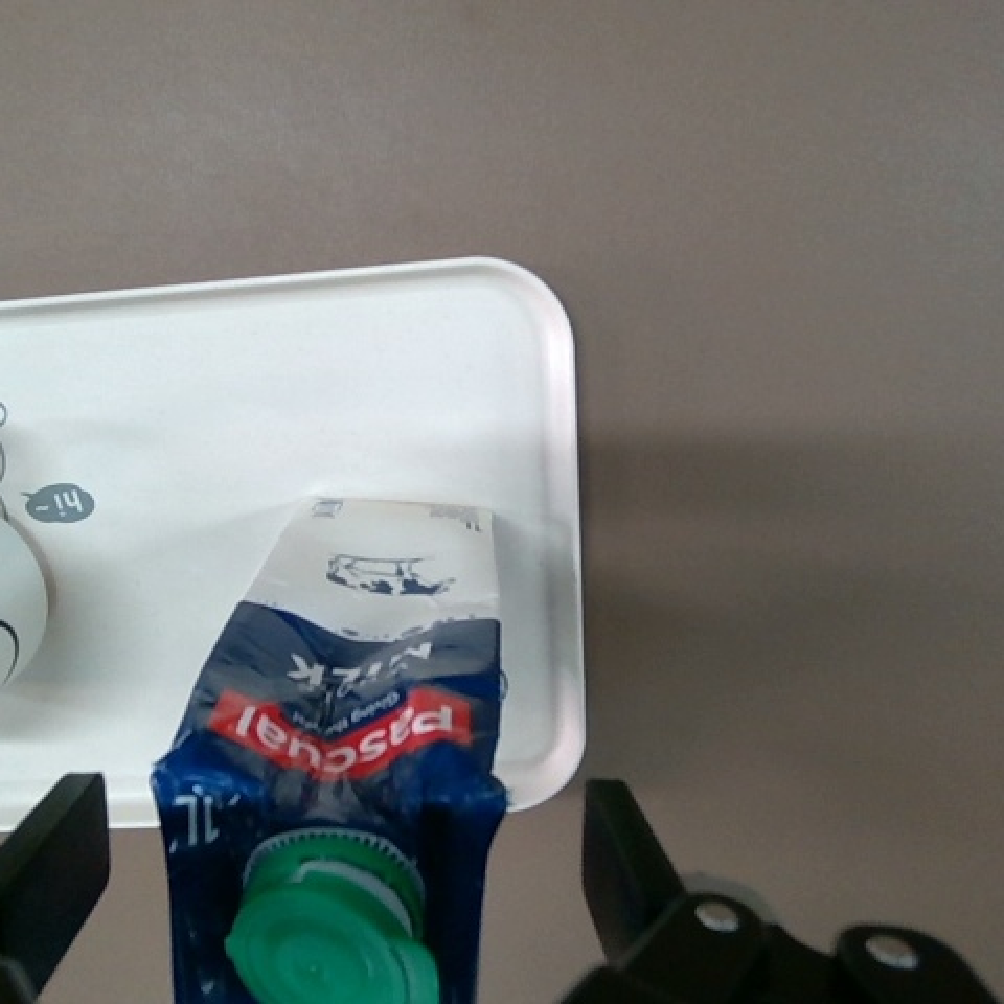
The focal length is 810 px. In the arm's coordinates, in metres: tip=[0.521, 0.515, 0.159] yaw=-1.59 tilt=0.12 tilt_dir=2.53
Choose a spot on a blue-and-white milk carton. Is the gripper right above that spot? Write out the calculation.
Blue-and-white milk carton: pixel (350, 691)
Going straight down, the gripper lands at: (353, 799)
Gap right in the picture ≈ -0.002 m
Gap up in the picture ≈ 0.016 m
Picture right, in the arm's axes = (cos(yaw), sin(yaw)) = (cos(-1.59), sin(-1.59)) = (-0.019, -1.000)
Picture up, in the arm's axes = (-sin(yaw), cos(yaw)) = (1.000, -0.019)
Move = gap right · picture right + gap up · picture up = -0.002 · (-0.019, -1.000) + 0.016 · (1.000, -0.019) = (0.016, 0.002) m
New position = tip + move = (0.521, 0.515) + (0.016, 0.002) = (0.537, 0.517) m
Distance to move = √(0.016² + 0.002²) = 0.016 m
Lined up (within 0.02 m)? 0.016 < 0.02, so yes
